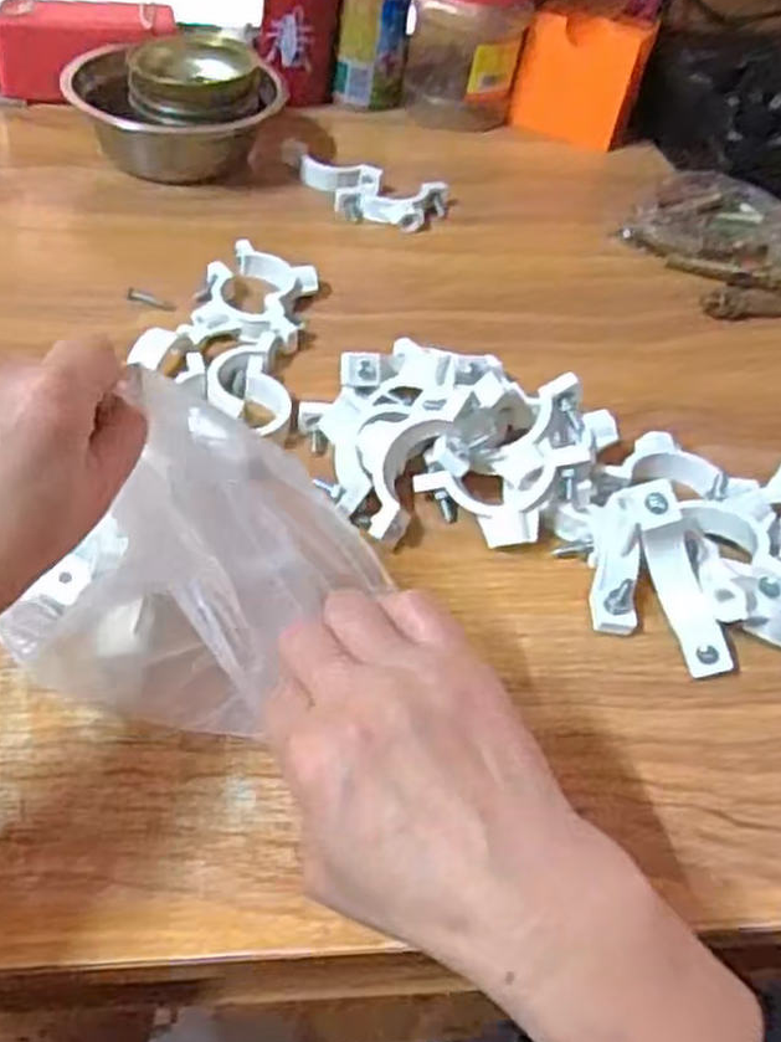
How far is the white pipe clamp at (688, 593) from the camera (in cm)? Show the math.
Edges: (646, 483), (713, 678)
Physical size ≈ 9.5 cm
Size in the image = √((713 - 646)² + (678 - 483)²) = 206 px
Focal length ≈ 940 px
Depth = focal length · physical size / size in the image = 940 · 9.5 / 206 = 43.3 cm
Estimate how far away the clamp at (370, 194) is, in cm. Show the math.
Edges: (300, 178), (448, 207)
Physical size ≈ 11.6 cm
Size in the image = √((448 - 300)² + (207 - 178)²) = 151 px
Depth = focal length · physical size / size in the image = 940 · 11.6 / 151 = 72.2 cm
